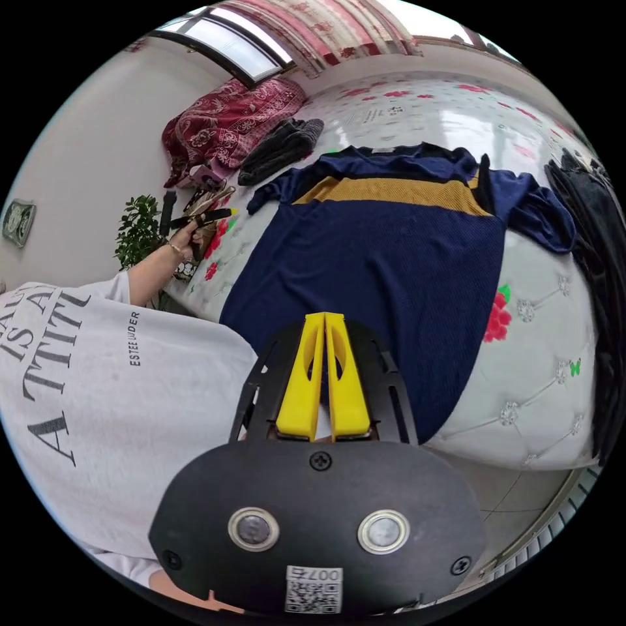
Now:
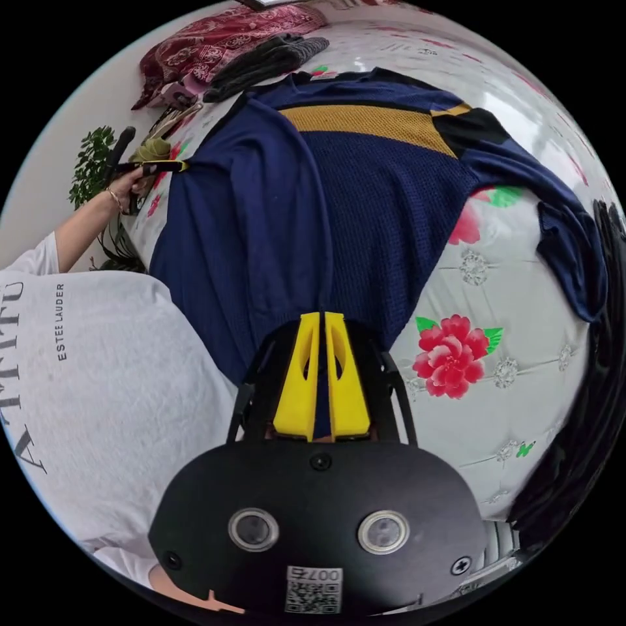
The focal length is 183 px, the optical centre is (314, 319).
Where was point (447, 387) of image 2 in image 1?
[492, 333]
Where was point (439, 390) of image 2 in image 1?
[489, 337]
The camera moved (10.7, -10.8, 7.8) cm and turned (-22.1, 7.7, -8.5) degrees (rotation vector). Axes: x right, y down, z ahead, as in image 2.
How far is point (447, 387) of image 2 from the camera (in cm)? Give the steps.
Match in image 1: (492, 333)
Lens distortion: too large to triangulate
Depth by eye ~ 17.7 cm
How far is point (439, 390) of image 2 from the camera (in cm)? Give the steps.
Match in image 1: (489, 337)
Lens distortion: too large to triangulate
Depth by eye ~ 18.0 cm
